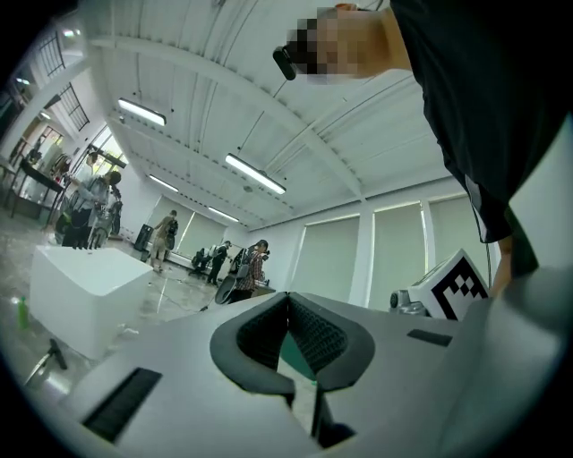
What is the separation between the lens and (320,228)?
3231mm

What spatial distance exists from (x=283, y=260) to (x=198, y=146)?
3388 millimetres

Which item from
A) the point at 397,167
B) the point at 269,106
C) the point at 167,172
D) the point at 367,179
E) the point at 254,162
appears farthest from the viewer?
the point at 167,172

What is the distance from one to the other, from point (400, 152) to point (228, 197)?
4.458 metres

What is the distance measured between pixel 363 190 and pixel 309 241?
1.740m

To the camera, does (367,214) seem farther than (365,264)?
Yes

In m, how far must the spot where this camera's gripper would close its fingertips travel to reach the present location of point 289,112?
1.969

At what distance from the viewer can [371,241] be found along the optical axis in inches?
80.10

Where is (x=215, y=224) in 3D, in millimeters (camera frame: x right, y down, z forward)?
(-2851, -133, 5029)

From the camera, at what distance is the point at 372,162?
1753 millimetres

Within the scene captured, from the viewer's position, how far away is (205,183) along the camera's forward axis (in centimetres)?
369.4

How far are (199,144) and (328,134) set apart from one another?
2442 millimetres

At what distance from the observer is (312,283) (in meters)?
2.728

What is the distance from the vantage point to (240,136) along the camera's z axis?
1926 mm

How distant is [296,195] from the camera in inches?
124.25

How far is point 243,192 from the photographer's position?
3665mm

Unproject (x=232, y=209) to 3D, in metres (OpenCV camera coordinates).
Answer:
(-2.001, -0.649, 4.744)

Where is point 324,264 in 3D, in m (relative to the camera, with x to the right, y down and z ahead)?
(0.785, 0.775, 2.726)

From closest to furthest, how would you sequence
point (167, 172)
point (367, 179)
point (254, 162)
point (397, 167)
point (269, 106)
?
point (269, 106) → point (397, 167) → point (367, 179) → point (254, 162) → point (167, 172)

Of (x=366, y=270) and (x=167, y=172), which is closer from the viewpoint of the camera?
(x=366, y=270)

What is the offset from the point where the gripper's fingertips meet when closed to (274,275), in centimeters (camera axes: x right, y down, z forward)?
(-35.4, 128.7, 349.0)

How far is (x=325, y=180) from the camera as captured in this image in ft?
7.961

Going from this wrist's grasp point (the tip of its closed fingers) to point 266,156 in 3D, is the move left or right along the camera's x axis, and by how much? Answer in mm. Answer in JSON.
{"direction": "left", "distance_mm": 376}

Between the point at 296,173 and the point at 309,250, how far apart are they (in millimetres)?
1773

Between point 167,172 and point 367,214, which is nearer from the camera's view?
point 367,214

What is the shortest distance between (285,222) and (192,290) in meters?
3.330

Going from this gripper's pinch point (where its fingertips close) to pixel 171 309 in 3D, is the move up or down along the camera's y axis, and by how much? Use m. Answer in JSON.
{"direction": "down", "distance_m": 1.265}
